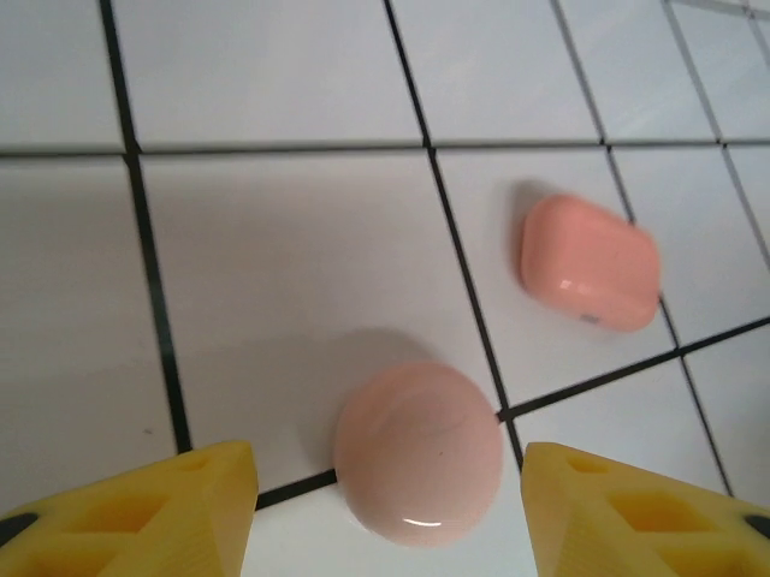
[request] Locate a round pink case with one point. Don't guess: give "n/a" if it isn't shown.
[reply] <418, 453>
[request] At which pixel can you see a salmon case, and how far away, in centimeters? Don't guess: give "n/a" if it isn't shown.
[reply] <590, 262>, 16.9 centimeters
